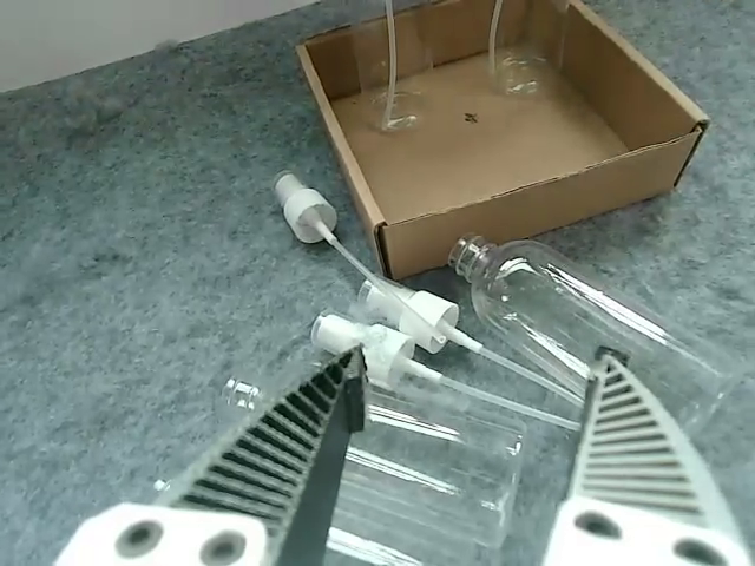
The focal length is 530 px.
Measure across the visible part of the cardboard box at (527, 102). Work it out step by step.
Real size ≈ 15.5 cm
Opposite edges: (341, 163), (648, 63)
Size in pixels = sqrt((648 - 341)^2 + (163 - 63)^2) = 323 px
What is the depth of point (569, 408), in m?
0.210
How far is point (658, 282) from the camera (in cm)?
23.5
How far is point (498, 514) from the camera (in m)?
0.192
